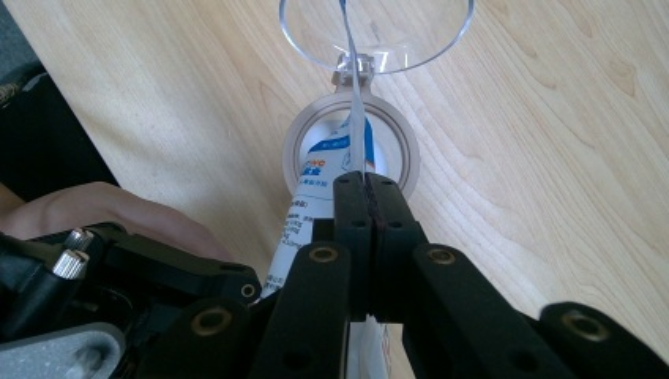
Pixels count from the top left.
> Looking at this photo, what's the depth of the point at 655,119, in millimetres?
About 313 mm from the camera.
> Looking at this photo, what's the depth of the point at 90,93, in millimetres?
About 273 mm from the camera.
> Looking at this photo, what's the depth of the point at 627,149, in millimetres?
About 309 mm from the camera.
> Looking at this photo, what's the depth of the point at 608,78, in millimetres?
About 310 mm from the camera.
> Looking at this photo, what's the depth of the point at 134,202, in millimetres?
About 167 mm from the camera.
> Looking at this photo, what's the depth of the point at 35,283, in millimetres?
About 95 mm from the camera.
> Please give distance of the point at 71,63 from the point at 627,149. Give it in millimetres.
Around 482 mm.
